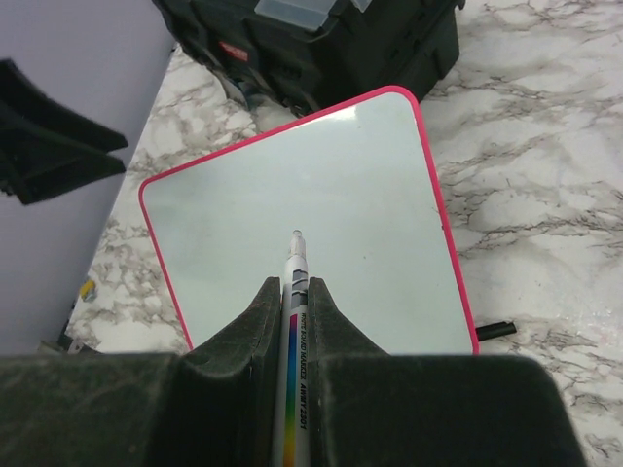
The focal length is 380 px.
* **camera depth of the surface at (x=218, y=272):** 46.1 cm
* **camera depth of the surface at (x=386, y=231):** 36.4 cm
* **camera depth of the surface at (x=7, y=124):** 29.5 cm
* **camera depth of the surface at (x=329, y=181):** 37.3 cm
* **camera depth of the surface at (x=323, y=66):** 36.9 cm
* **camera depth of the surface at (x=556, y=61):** 44.6 cm
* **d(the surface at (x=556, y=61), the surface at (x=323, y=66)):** 29.1 cm
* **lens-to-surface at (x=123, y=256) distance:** 70.9 cm
